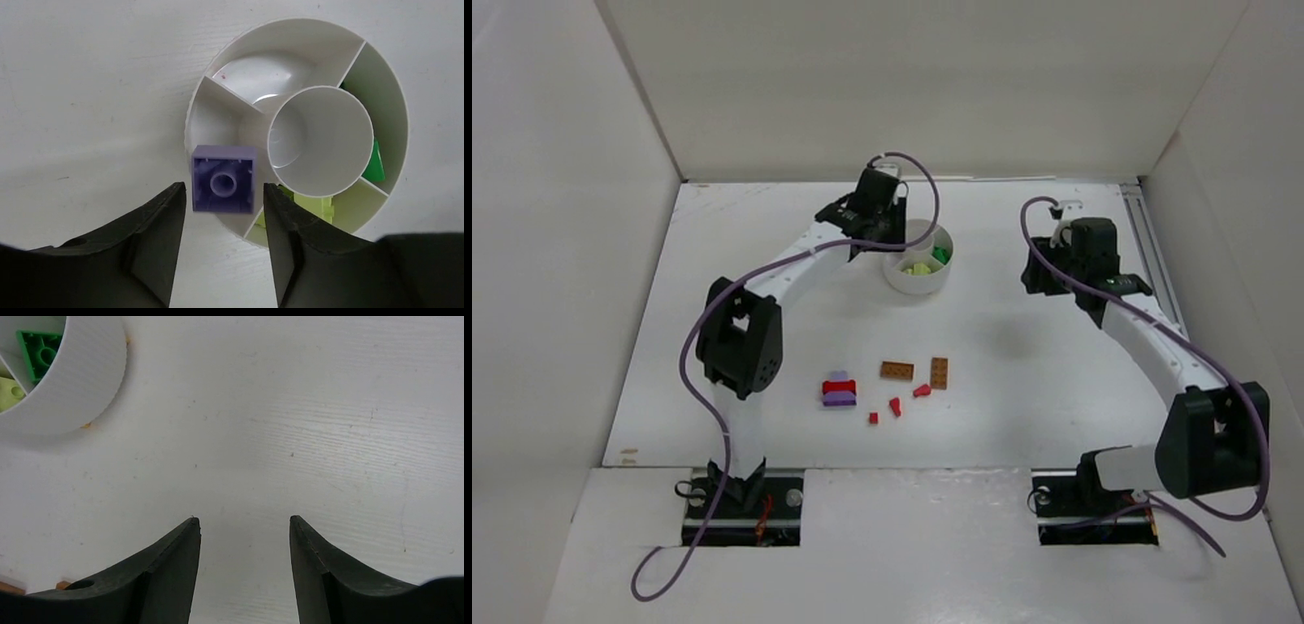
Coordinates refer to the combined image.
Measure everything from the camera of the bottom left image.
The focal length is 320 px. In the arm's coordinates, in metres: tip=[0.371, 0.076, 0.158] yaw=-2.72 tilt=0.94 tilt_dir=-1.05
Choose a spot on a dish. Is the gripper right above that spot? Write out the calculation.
Dish: at (77, 376)
Going straight down, the gripper lands at: (271, 513)
Gap right in the picture: about -0.130 m
Gap up in the picture: about 0.101 m
Picture right, in the arm's axes = (cos(yaw), sin(yaw)) = (cos(-2.72), sin(-2.72)) = (-0.912, -0.409)
Picture up, in the arm's axes = (-sin(yaw), cos(yaw)) = (0.409, -0.912)
Move = gap right * picture right + gap up * picture up = -0.130 * (-0.912, -0.409) + 0.101 * (0.409, -0.912) = (0.160, -0.039) m
New position = tip + move = (0.371, 0.076) + (0.160, -0.039) = (0.531, 0.037) m
Length of the move = sqrt(0.160^2 + (-0.039)^2) = 0.165 m
Lined up (within 0.02 m)? 0.165 >= 0.02, so no
